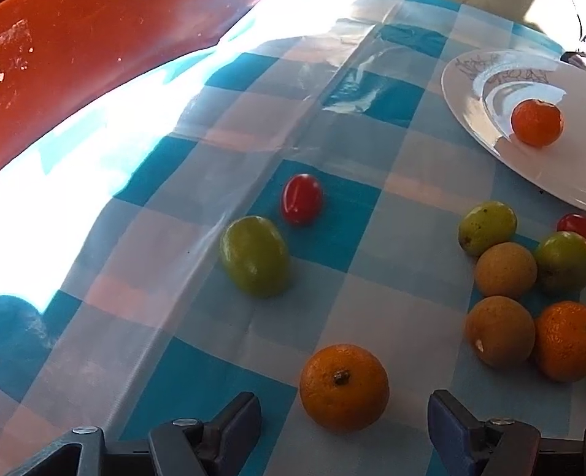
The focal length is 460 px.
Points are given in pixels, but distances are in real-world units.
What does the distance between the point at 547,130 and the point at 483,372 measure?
163 mm

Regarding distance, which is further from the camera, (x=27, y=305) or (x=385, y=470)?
(x=27, y=305)

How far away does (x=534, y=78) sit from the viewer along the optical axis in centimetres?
31.5

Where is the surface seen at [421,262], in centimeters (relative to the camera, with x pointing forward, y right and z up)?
(20.5, 5.9, -1.1)

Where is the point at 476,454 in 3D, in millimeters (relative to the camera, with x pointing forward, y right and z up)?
(89, 41, -48)

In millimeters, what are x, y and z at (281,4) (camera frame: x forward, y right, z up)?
(397, -16, 223)

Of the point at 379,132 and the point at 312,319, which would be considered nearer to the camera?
the point at 312,319

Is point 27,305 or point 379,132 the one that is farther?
point 379,132

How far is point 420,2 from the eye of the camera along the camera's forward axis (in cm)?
40.8

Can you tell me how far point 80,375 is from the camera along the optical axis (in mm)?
172

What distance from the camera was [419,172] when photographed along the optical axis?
0.242m

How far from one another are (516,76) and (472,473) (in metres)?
0.319

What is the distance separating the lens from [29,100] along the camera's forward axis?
8.40 inches

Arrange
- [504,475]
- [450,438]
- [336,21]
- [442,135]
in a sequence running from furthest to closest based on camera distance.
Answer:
1. [336,21]
2. [442,135]
3. [450,438]
4. [504,475]

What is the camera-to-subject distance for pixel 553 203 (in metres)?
0.229

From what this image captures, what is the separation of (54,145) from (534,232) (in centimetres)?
27.3

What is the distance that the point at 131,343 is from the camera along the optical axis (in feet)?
0.591

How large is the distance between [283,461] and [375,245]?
0.106 m

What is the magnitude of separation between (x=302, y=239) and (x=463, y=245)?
7.5 centimetres

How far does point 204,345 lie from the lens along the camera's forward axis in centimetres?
17.9

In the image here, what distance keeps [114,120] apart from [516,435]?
28.2 centimetres

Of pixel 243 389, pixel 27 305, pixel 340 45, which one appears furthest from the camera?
pixel 340 45

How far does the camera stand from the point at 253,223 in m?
0.189
